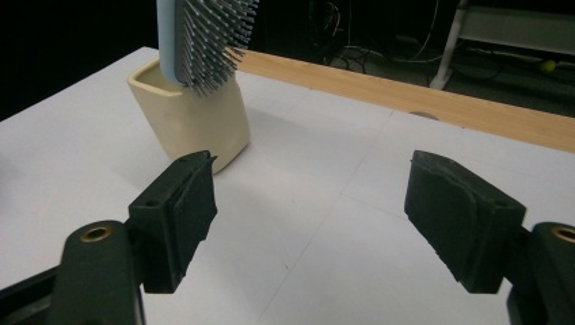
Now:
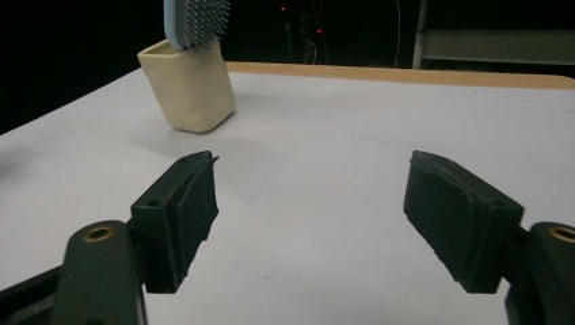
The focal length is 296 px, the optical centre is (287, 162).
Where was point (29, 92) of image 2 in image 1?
[18, 58]
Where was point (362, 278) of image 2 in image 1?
out of view
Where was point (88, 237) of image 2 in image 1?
on the gripper
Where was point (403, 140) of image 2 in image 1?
hidden
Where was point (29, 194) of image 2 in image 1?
out of view
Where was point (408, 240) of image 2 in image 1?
out of view
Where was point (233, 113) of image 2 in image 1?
[247, 146]
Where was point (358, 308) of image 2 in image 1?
out of view
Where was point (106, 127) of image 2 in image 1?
[95, 143]
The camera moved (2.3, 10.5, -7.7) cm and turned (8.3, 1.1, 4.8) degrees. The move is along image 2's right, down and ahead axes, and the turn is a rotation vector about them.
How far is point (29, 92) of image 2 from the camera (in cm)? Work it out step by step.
Match in image 1: (18, 58)
Lens distortion: small
With the camera's turn undone = (18, 58) rotated by (-8.3, -1.1, -4.8) degrees = (11, 125)
Parallax in y = 125 − 92 = 33 px
Pixels from centre = 125 − 162 = -37 px
Depth = (focal length × move down − pixels from centre × move ahead) / parallax = (296 × 10.5 − (-37) × (-7.7)) / 33 = (3108 − 284.9) / 33 = 2823.1 / 33 = 85.5 cm
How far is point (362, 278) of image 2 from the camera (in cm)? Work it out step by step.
Match in image 1: out of view, so can't triangulate
Depth by eye ≈ 20.0 cm
